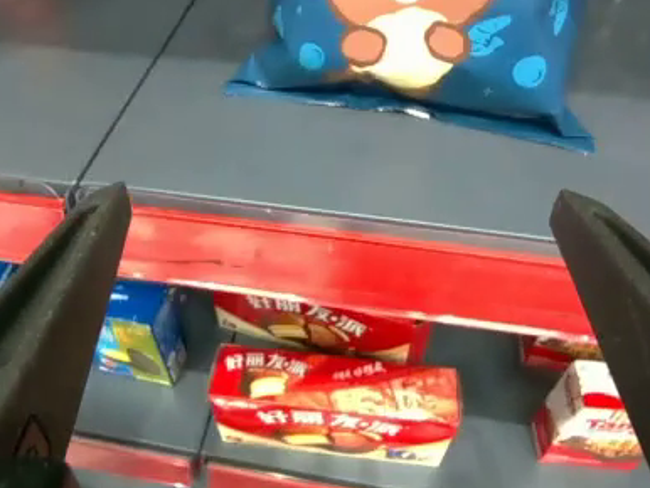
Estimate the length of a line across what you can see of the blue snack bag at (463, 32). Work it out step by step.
Real size ≈ 15.7 cm
Edges: (274, 29), (575, 34)
Apparent size = √((575 − 274)² + (34 − 29)²) = 301 px
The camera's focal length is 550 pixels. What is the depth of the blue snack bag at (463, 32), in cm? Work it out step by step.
Depth = focal length × real size ÷ apparent size = 550 × 15.7 ÷ 301 = 28.7 cm
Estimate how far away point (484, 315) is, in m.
0.27
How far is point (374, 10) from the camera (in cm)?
27.6
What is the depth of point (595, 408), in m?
0.48
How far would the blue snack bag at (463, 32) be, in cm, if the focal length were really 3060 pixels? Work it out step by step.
Depth = focal length × real size ÷ apparent size = 3060 × 15.7 ÷ 301 = 159.6 cm
